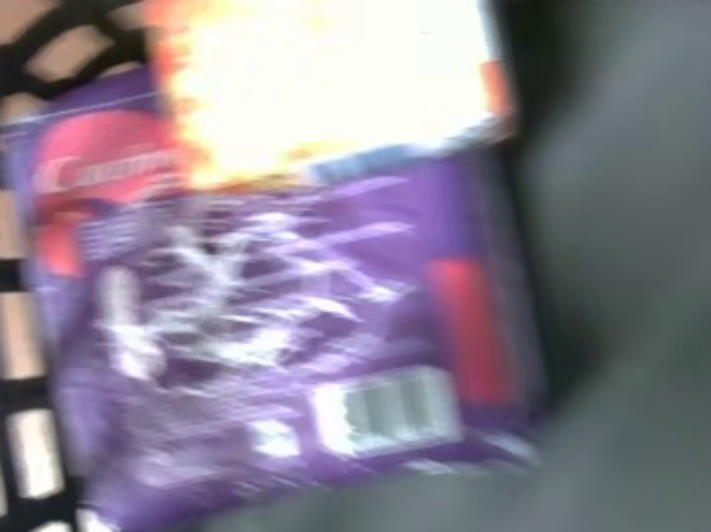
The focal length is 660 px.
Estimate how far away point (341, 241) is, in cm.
16.7
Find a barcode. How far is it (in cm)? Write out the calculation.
Location: (387, 413)
Edges: (316, 426), (454, 401)
Size in pixels = sqrt((454 - 316)^2 + (426 - 401)^2) = 140 px
True size: about 3.7 cm
Depth = focal length * true size / size in pixels = 660 * 3.7 / 140 = 17.4 cm
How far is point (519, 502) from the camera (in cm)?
22.2
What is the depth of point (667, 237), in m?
0.210
